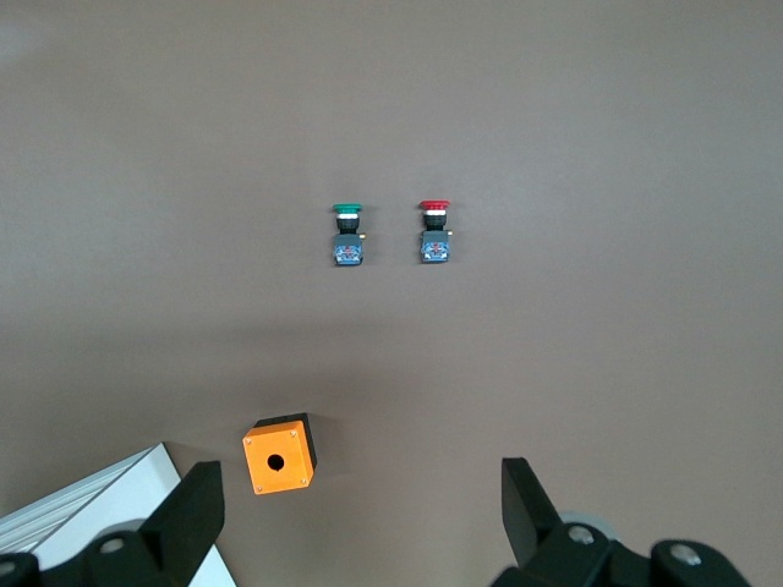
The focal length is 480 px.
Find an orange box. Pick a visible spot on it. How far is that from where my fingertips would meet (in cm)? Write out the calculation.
Where the fingertips would meet: at (363, 467), depth ~ 16.4 cm
Orange box: at (278, 445), depth ~ 60.1 cm
Forward = object depth - fingertip depth = 60.1 - 16.4 = 43.7 cm
Right of the fingertips ~ -13.7 cm
Down from the fingertips ~ 13.2 cm
Straight-line distance = sqrt(forward**2 + right**2 + down**2) = sqrt(43.7**2 + (-13.7)**2 + 13.2**2) = 47.7 cm
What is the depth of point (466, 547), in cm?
67.5
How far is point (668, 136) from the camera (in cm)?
60.3
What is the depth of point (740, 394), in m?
0.638
